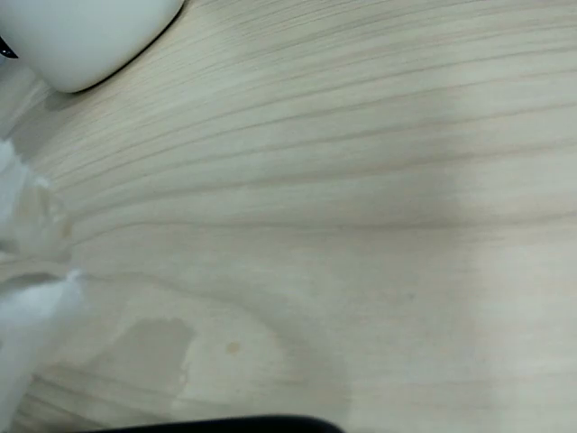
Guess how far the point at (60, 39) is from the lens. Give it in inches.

roughly 6.4 inches

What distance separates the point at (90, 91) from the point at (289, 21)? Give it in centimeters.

roughly 9.8 centimeters

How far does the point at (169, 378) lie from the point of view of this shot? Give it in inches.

roughly 3.3 inches

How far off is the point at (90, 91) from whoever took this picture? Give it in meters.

roughly 0.195 meters

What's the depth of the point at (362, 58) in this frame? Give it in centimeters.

roughly 11.5 centimeters

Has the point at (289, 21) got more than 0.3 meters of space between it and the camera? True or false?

false

